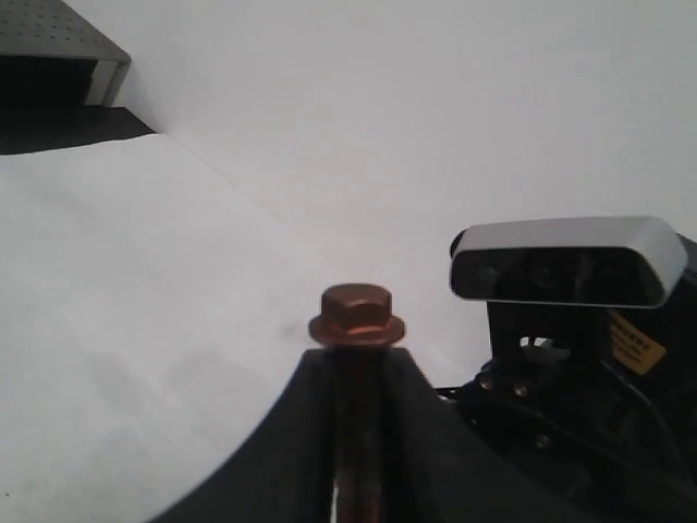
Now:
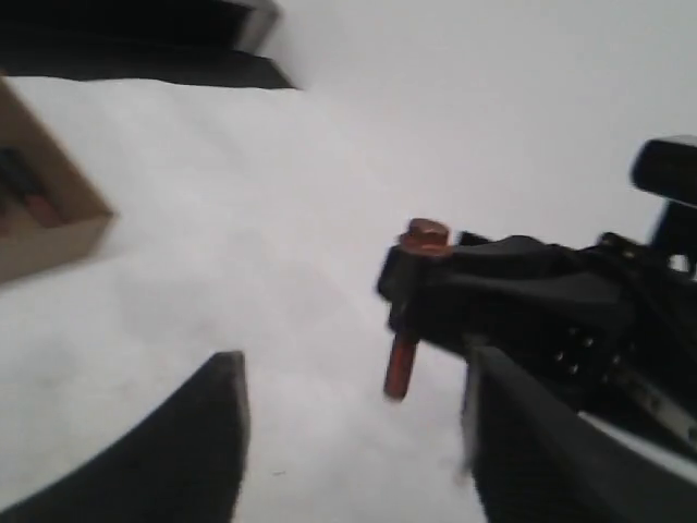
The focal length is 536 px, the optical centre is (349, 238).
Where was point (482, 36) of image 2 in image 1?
[330, 53]
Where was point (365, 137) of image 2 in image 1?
[241, 170]
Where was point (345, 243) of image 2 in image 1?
[236, 284]
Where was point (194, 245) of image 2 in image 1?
[55, 329]
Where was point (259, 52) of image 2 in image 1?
[112, 103]
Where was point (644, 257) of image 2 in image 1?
moved
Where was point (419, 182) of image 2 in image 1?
[304, 205]
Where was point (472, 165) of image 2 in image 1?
[349, 178]
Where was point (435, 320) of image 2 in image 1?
moved
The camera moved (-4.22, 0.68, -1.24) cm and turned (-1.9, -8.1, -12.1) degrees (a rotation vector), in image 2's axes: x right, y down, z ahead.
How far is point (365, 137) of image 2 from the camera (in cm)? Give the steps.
Match in image 1: (241, 170)
Lens distortion: small
Without the rotation = (241, 170) rotated by (1.9, 8.1, 12.1) degrees = (335, 140)
Disparity in x = 335 − 365 = -30 px
Pixels from centre = 335 − 349 = -14 px
Depth = (focal length × move right − pixels from centre × move ahead) ÷ disparity = (536 × (-4.22) − (-14) × (-1.24)) ÷ (-30) = (-2261.92 − 17.36) ÷ (-30) = -2279.28 ÷ (-30) = 76.0 cm
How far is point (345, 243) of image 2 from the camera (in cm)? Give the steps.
Match in image 1: (236, 284)
Lens distortion: small
Without the rotation = (236, 284) rotated by (1.9, 8.1, 12.1) degrees = (308, 249)
Disparity in x = 308 − 345 = -37 px
Pixels from centre = 308 − 349 = -41 px
Depth = (focal length × move right − pixels from centre × move ahead) ÷ disparity = (536 × (-4.22) − (-41) × (-1.24)) ÷ (-37) = (-2261.92 − 50.84) ÷ (-37) = -2312.76 ÷ (-37) = 62.5 cm
